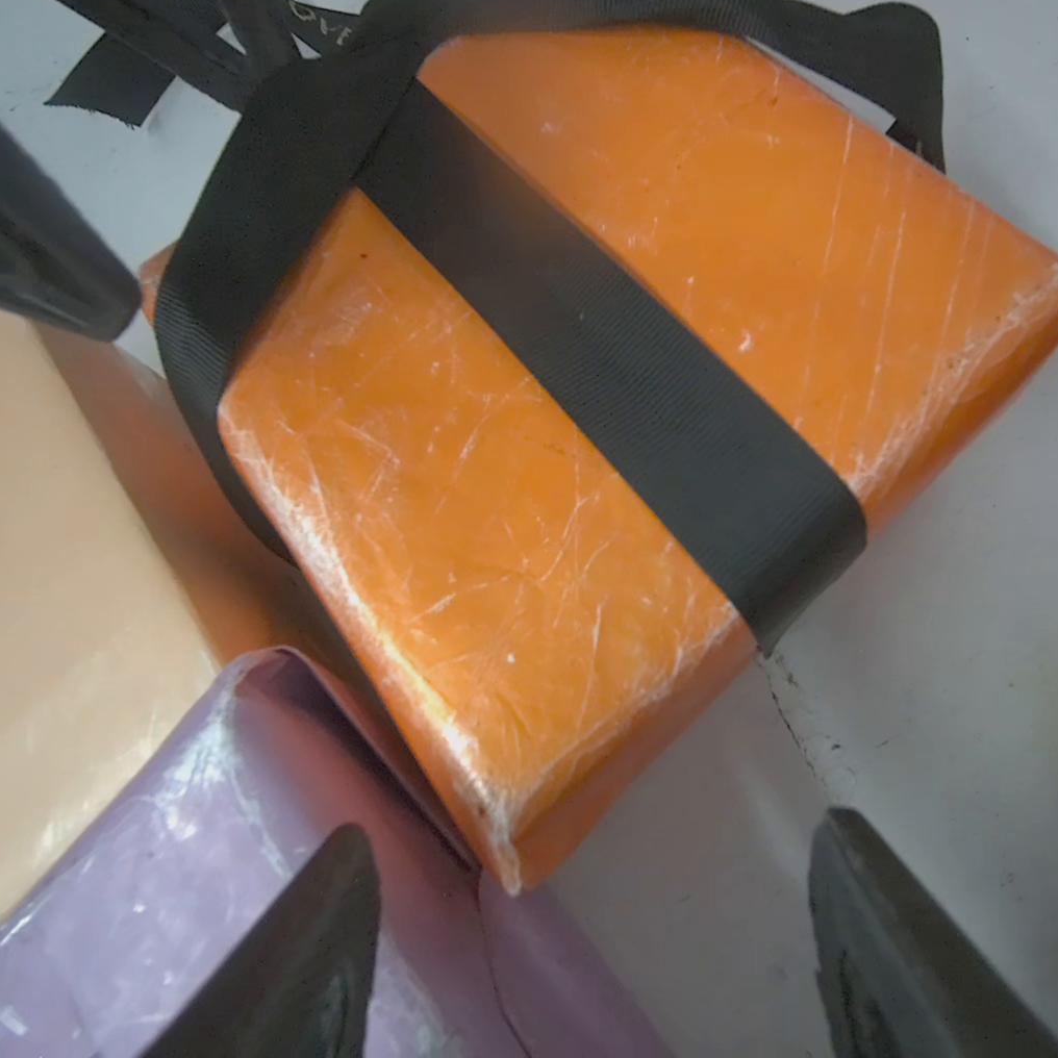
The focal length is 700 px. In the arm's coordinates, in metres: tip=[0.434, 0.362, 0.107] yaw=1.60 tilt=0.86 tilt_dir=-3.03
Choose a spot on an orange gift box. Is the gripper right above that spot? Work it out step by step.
Orange gift box: pixel (544, 634)
Spot straight below the gripper: (539, 840)
Error right in the picture ≈ 0.001 m
Error up in the picture ≈ 0.028 m
Picture right, in the arm's axes = (cos(yaw), sin(yaw)) = (cos(1.60), sin(1.60)) = (-0.029, 1.000)
Picture up, in the arm's axes = (-sin(yaw), cos(yaw)) = (-1.000, -0.029)
Move = error right × picture right + error up × picture up = 0.001 × (-0.029, 1.000) + 0.028 × (-1.000, -0.029) = (-0.028, 0.000) m
New position = tip + move = (0.434, 0.362) + (-0.028, 0.000) = (0.406, 0.362) m
Distance to move = √((-0.028)² + 0.000²) = 0.028 m
Lined up (within 0.02 m)? 0.028 ≥ 0.02, so no
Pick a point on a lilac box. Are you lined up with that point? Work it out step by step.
Lilac box: pixel (280, 764)
Spot straight below the gripper: (539, 840)
Error right in the picture ≈ -0.045 m
Error up in the picture ≈ 0.008 m
Picture right, in the arm's axes = (cos(yaw), sin(yaw)) = (cos(1.60), sin(1.60)) = (-0.029, 1.000)
Picture up, in the arm's axes = (-sin(yaw), cos(yaw)) = (-1.000, -0.029)
Move = error right × picture right + error up × picture up = -0.045 × (-0.029, 1.000) + 0.008 × (-1.000, -0.029) = (-0.007, -0.045) m
New position = tip + move = (0.434, 0.362) + (-0.007, -0.045) = (0.427, 0.317) m
Distance to move = √((-0.007)² + (-0.045)²) = 0.046 m
Lined up (within 0.02 m)? 0.046 ≥ 0.02, so no
